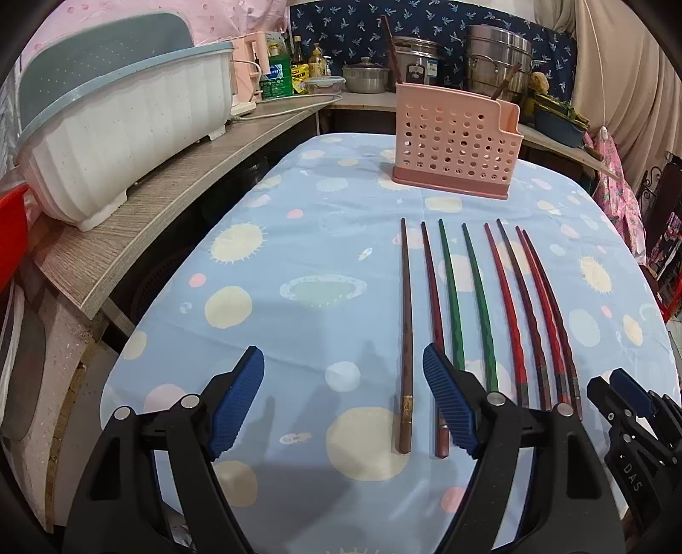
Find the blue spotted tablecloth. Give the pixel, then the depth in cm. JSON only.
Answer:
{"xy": [299, 264], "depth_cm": 25.1}

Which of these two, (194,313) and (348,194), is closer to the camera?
(194,313)

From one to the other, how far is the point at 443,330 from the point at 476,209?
19.5cm

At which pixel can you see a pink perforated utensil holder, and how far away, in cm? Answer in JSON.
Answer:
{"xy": [453, 144], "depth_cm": 29.5}

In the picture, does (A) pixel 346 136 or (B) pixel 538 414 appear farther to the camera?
(A) pixel 346 136

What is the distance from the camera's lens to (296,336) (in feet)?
0.65

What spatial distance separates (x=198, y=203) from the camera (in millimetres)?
629

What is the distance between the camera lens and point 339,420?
15.2 cm

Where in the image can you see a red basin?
(10, 238)

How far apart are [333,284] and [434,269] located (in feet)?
0.31

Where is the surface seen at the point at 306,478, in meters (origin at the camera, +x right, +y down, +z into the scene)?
(-0.022, 0.124, 0.125)

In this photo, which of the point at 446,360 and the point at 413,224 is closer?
the point at 446,360

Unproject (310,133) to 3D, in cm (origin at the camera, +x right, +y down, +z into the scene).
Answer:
(-9.5, -42.9, 70.1)

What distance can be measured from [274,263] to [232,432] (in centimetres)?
19.3

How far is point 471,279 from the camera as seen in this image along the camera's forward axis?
0.23 m

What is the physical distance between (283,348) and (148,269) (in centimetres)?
51.3

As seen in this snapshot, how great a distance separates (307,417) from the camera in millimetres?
154

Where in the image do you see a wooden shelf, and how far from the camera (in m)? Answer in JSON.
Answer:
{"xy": [170, 204], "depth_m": 0.232}

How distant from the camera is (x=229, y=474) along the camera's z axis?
0.12 metres

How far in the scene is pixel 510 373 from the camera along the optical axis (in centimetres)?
16.1

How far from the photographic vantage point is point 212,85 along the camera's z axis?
307mm
